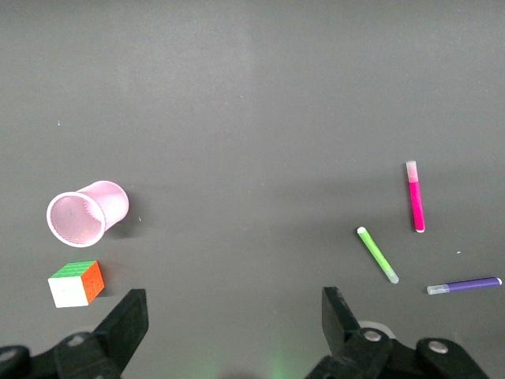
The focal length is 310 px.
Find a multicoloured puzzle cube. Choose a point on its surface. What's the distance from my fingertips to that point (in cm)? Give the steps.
Where the fingertips would meet: at (235, 308), depth: about 16.4 cm
Multicoloured puzzle cube: at (77, 283), depth: about 54.0 cm
Forward = object depth - fingertip depth = 54.0 - 16.4 = 37.6 cm
Right of the fingertips: about -30.5 cm
Down from the fingertips: about 10.0 cm
Total distance = sqrt(forward^2 + right^2 + down^2) = sqrt(37.6^2 + (-30.5)^2 + 10.0^2) = 49.4 cm
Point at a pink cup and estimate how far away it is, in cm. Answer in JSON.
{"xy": [85, 213], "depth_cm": 55.2}
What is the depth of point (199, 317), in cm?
61.8
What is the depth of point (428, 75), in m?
0.48
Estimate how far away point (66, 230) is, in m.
0.49
